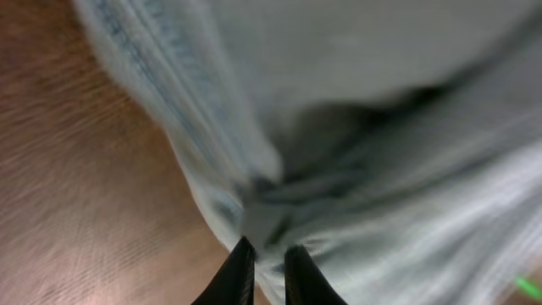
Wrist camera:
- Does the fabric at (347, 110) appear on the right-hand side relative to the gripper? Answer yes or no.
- yes
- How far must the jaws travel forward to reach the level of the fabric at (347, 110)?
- around 1.4 in
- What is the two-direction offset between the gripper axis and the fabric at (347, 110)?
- 1.2 in right / 1.5 in up
